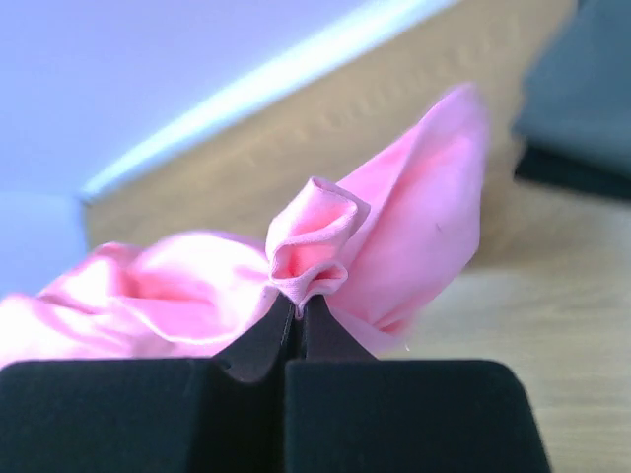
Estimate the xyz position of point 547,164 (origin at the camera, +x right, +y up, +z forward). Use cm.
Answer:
(18.3, 6.0, 30.6)

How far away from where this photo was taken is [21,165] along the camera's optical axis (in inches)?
25.34

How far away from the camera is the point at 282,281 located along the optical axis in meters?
0.122

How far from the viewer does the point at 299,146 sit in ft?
1.630

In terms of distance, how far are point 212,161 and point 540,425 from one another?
20.76 inches

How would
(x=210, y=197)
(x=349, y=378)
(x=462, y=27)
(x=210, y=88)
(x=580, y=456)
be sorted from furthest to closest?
(x=210, y=197) > (x=210, y=88) > (x=462, y=27) > (x=580, y=456) > (x=349, y=378)

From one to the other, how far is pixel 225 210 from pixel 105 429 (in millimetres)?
564

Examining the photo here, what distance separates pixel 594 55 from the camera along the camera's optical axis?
0.896ft

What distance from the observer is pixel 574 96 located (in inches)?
10.94

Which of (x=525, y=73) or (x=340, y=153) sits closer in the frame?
(x=525, y=73)

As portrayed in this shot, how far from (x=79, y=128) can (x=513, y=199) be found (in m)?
0.576

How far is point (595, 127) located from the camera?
10.47 inches

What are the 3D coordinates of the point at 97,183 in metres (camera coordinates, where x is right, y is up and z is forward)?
(-0.451, 0.112, 0.783)

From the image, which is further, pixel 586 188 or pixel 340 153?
pixel 340 153

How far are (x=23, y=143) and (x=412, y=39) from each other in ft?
1.869

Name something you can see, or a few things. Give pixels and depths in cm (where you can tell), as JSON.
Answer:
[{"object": "dark grey t-shirt", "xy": [582, 108], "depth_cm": 27.4}, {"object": "pink t-shirt", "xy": [414, 227]}]

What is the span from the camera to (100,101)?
49.3cm

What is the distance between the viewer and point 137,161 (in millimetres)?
695
